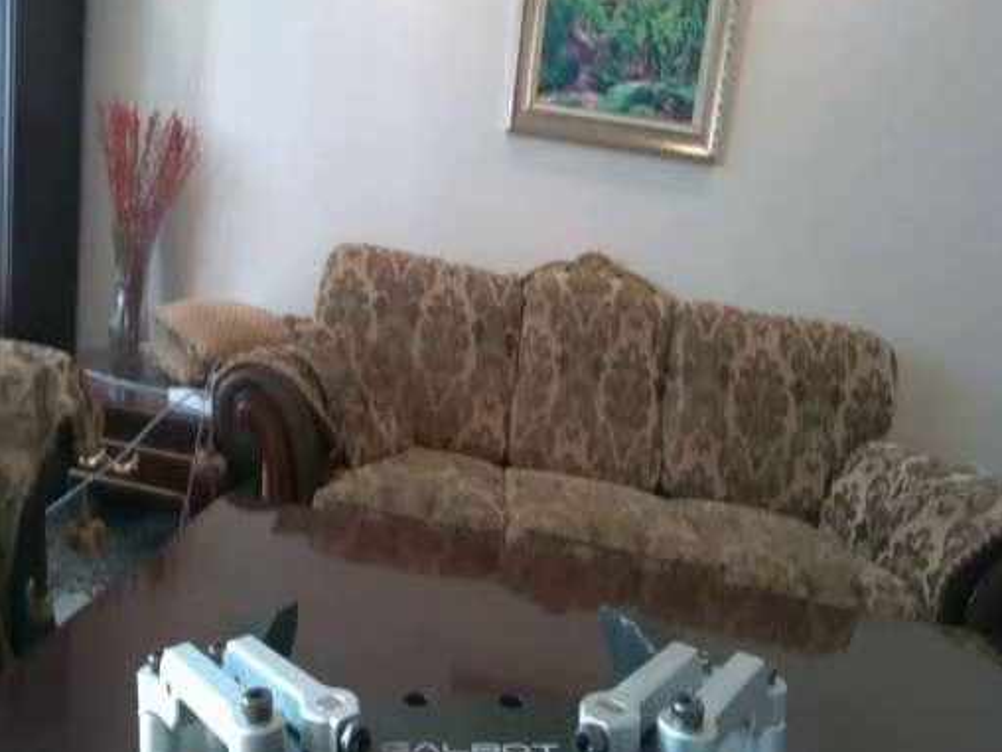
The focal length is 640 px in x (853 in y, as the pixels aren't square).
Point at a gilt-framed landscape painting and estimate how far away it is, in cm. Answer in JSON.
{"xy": [630, 10], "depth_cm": 244.9}
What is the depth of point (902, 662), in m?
1.096
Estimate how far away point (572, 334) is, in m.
2.302
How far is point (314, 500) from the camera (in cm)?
179.4
